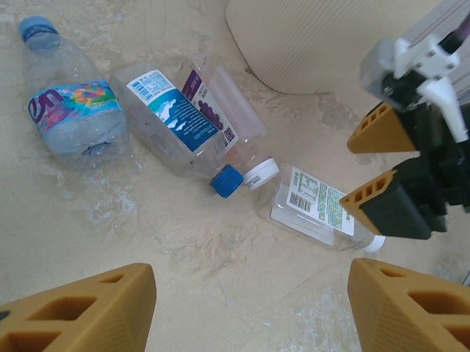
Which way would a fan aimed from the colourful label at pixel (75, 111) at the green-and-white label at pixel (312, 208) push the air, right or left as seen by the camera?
right
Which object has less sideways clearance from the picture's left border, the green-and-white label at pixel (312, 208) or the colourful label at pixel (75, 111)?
the colourful label
